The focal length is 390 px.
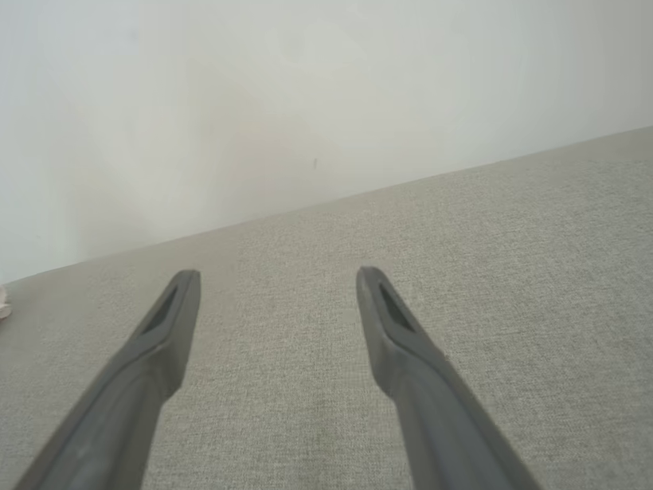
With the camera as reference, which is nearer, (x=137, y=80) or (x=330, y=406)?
(x=330, y=406)

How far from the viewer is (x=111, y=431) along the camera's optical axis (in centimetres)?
6.3

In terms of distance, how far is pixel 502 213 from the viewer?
1.071ft

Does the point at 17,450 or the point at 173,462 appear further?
the point at 17,450

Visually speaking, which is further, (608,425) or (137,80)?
(137,80)

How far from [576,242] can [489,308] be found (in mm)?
85

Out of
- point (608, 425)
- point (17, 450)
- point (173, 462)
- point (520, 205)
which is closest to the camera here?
point (608, 425)

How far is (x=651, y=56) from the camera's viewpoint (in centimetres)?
53.5

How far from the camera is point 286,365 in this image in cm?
23.7

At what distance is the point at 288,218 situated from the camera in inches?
18.15

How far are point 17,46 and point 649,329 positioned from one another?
81.7cm

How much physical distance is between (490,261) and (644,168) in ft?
0.57

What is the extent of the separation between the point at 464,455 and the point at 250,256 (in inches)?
13.44

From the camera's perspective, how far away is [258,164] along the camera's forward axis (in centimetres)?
63.2

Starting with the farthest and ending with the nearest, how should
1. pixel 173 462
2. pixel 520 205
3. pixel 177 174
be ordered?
pixel 177 174 → pixel 520 205 → pixel 173 462

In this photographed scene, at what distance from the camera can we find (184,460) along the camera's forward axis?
0.20m

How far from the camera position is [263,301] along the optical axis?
0.996 feet

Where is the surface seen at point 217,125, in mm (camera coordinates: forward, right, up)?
(609, -170, 185)

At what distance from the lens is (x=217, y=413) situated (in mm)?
219

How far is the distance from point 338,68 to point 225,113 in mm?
179

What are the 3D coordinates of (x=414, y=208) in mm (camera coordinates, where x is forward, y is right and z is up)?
(382, 83, 34)

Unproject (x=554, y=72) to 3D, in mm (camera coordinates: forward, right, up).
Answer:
(552, 301, 228)

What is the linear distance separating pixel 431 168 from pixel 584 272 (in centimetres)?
39.7
